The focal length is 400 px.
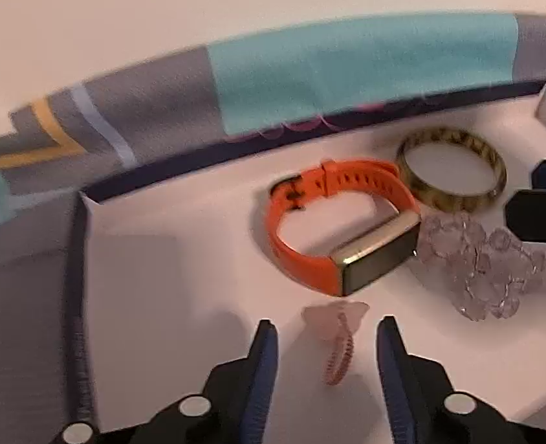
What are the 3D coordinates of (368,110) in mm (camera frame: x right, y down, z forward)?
(49, -59, 199)

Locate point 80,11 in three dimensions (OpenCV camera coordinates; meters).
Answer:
(-0.125, -0.130, 0.203)

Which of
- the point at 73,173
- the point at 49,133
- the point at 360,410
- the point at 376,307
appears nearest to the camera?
the point at 360,410

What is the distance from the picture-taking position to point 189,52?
9.35 inches

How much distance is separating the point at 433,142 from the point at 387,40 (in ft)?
0.296

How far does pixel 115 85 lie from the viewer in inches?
9.10

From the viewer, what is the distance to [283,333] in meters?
0.153

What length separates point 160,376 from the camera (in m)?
0.146

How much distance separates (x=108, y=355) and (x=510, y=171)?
227 millimetres

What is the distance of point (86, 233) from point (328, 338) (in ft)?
0.400

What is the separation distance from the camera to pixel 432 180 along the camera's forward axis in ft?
0.645

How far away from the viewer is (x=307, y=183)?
0.187 meters

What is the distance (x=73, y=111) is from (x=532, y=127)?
30.4 centimetres

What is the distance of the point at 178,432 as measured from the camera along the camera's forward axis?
0.070 meters

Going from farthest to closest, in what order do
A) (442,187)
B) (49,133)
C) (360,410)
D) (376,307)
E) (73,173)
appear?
(73,173)
(49,133)
(442,187)
(376,307)
(360,410)

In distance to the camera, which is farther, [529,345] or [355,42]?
[355,42]

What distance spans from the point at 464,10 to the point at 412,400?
307 mm

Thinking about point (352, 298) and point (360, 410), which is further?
point (352, 298)

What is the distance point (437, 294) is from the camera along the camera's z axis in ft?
0.507

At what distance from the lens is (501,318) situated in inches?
5.61

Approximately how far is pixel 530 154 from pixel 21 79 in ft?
1.096

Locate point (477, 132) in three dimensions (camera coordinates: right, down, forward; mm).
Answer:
(125, -56, 217)
